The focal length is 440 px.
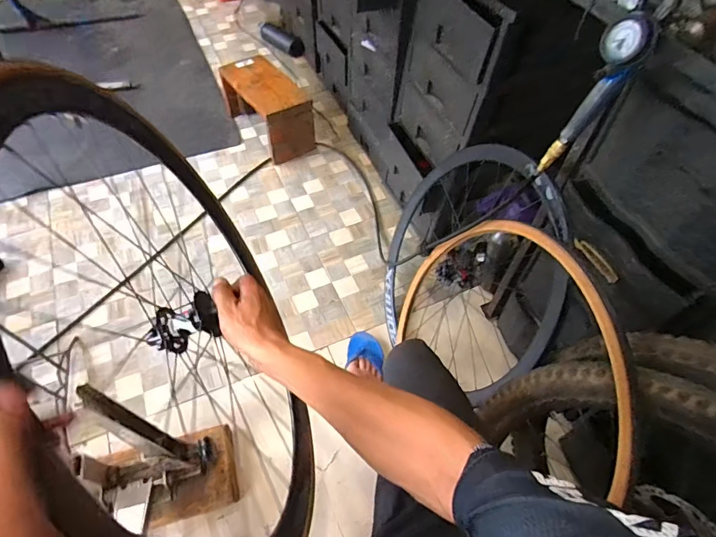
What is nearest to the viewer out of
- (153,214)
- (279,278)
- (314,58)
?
(279,278)

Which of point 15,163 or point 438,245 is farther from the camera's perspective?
point 15,163

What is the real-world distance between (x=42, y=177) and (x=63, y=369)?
0.798 m

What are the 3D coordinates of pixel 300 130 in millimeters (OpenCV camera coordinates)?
(-226, -545, 1737)

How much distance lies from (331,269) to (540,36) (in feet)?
2.826

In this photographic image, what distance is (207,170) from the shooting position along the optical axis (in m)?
1.689

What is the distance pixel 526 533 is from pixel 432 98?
3.751 ft

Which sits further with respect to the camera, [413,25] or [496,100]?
[413,25]

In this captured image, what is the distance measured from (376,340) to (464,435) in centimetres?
83.7

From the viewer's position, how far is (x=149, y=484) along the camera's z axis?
0.930 m

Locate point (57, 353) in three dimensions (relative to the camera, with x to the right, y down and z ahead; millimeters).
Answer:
(-809, 228, 1180)

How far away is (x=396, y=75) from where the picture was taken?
52.71 inches

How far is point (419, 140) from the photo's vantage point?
1.349m

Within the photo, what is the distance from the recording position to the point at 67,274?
1.394m

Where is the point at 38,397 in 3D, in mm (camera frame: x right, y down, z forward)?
(-765, 308, 1049)

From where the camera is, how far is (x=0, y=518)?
23.2cm

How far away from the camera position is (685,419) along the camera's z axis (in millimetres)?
589

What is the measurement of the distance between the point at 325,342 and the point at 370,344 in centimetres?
13.8

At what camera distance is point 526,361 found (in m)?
0.836

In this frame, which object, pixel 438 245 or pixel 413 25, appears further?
pixel 413 25

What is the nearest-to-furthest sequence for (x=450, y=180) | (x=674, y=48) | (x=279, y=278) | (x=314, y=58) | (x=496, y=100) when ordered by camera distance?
1. (x=674, y=48)
2. (x=496, y=100)
3. (x=450, y=180)
4. (x=279, y=278)
5. (x=314, y=58)

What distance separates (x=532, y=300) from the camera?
42.58 inches

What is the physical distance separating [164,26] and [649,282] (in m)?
2.459
